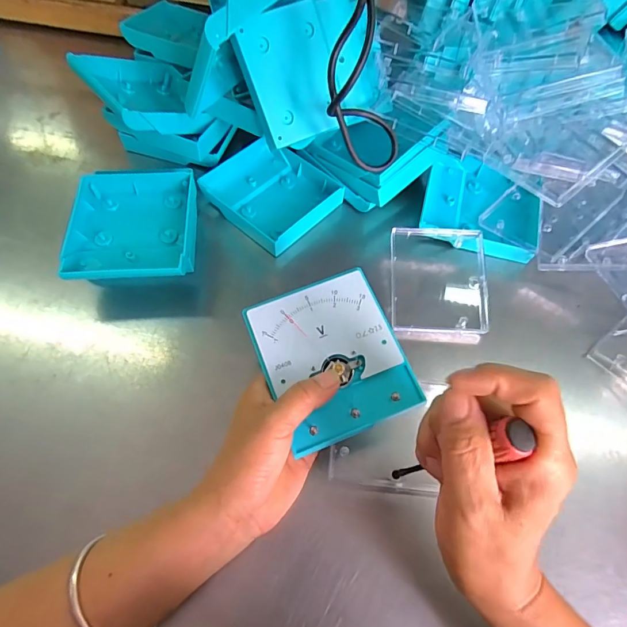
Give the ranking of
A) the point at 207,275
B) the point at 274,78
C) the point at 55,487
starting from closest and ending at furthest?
the point at 55,487 → the point at 274,78 → the point at 207,275

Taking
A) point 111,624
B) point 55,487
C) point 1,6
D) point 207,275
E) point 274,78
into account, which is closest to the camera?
point 111,624

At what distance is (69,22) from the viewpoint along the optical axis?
22.29 inches

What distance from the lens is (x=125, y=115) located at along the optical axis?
37.8 centimetres

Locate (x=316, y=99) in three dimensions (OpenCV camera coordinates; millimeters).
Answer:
(2, -189, 373)

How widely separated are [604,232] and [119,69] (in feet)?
1.707

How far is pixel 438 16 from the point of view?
0.422 m

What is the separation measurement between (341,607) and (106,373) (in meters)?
0.249

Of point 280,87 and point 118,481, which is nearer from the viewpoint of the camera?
point 118,481

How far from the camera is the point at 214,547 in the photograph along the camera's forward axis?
253mm

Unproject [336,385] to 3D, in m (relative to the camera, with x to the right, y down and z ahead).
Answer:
(0.015, 0.049, 0.283)

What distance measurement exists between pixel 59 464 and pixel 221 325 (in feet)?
0.539

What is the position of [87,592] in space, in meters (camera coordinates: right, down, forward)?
(-0.125, 0.154, 0.232)

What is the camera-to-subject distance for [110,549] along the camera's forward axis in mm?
250

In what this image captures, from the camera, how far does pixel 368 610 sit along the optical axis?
281 mm

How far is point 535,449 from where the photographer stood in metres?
0.191

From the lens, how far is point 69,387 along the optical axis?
34.1cm

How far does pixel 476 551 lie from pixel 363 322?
0.159 meters

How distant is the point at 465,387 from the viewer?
0.205m

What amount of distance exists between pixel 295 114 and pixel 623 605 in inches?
17.45

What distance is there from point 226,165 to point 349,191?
0.134m

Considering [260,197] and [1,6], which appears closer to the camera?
[260,197]

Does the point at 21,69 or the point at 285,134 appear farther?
the point at 21,69
